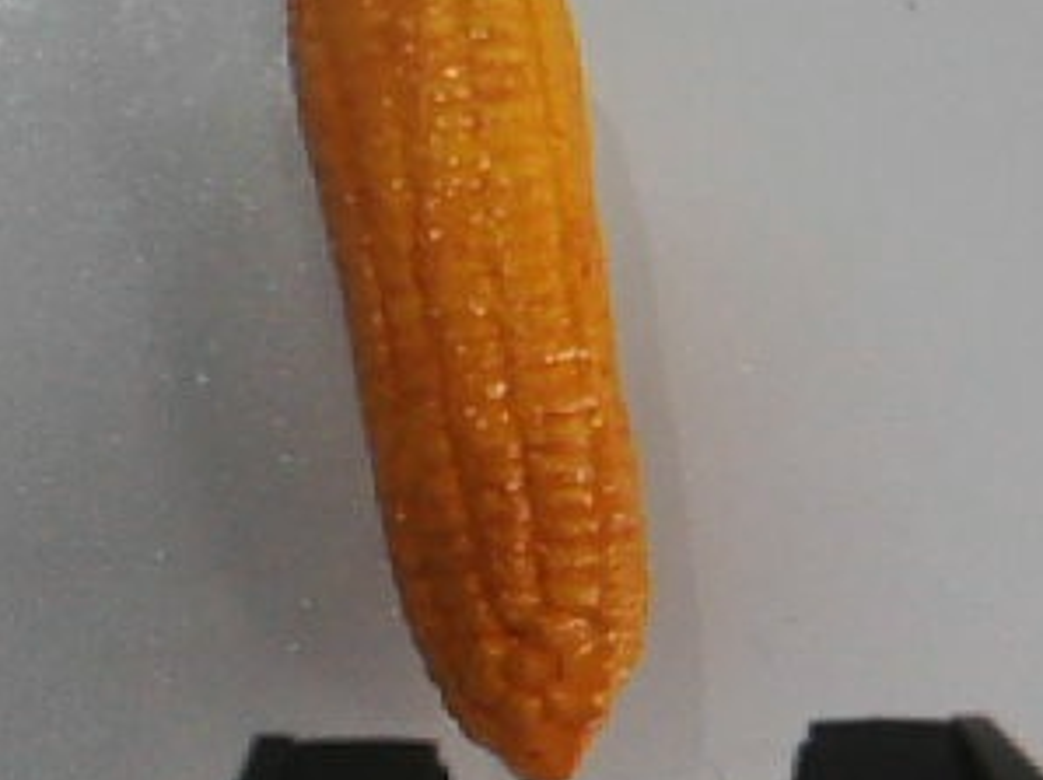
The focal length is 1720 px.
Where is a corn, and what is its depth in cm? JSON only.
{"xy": [435, 47], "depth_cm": 24.8}
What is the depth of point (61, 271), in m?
0.284
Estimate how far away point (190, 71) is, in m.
0.291
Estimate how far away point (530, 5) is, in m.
0.253
